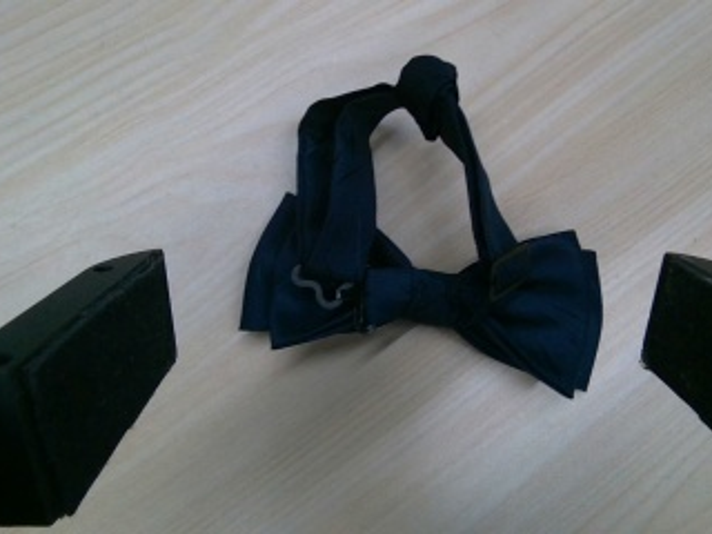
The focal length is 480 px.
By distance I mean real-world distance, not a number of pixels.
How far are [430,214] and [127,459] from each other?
12.7 cm

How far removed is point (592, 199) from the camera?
17.4 cm

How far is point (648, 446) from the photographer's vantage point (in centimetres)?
15.8

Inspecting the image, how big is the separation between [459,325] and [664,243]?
87mm

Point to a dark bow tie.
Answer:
(428, 277)

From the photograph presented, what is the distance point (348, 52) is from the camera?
0.181 metres

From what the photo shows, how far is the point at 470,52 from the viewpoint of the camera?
0.182 m

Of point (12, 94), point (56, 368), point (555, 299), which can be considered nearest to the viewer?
point (56, 368)

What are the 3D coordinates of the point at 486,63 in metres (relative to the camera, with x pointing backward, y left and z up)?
(-0.182, -0.050, 0.078)

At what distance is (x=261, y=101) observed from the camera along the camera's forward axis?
6.96 inches

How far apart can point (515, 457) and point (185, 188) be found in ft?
0.473

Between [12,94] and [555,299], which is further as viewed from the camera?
[12,94]

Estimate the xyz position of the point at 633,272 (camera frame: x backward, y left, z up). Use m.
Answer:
(-0.169, -0.100, -0.002)

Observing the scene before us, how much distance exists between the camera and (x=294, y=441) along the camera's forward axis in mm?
156

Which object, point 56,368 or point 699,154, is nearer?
point 56,368

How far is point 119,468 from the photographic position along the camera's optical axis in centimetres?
15.3

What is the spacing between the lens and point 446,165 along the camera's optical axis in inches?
6.88

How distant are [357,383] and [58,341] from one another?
0.350 feet
